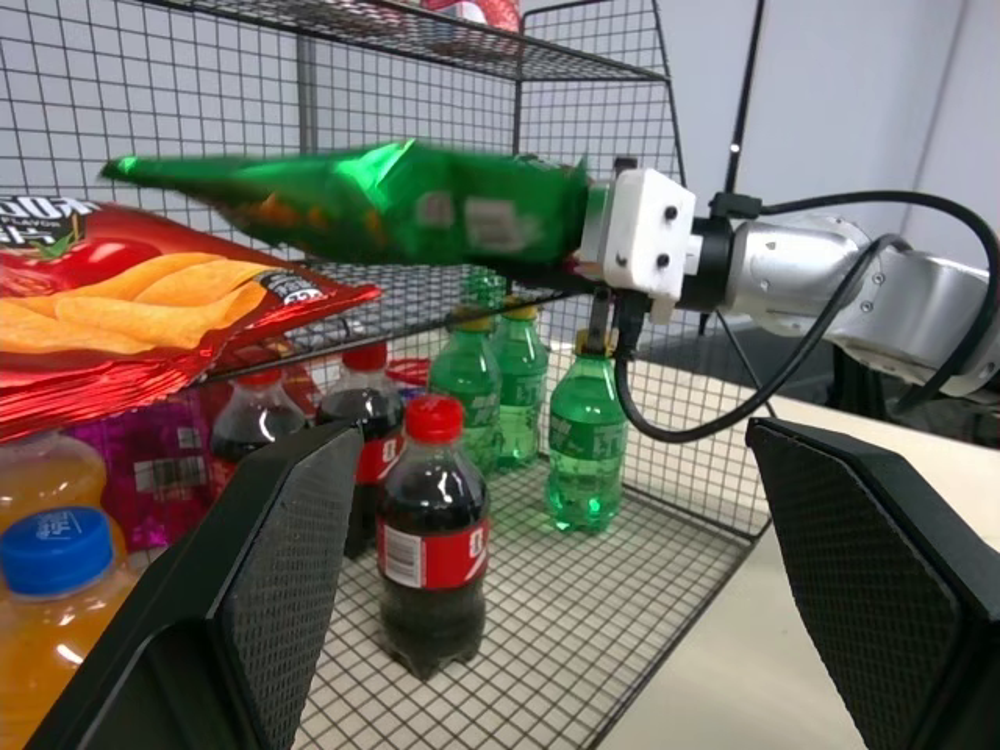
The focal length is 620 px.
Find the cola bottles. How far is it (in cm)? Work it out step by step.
Position in the image: (425, 532)
Endpoints: (377, 537), (488, 537)
Apparent span = 488 - 377 = 111 px
Physical span ≈ 5.7 cm
Distance = focal length × physical span / apparent span = 620 × 5.7 / 111 = 31.8 cm
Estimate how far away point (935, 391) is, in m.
0.280
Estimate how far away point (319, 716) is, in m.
0.311
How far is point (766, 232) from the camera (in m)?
0.291
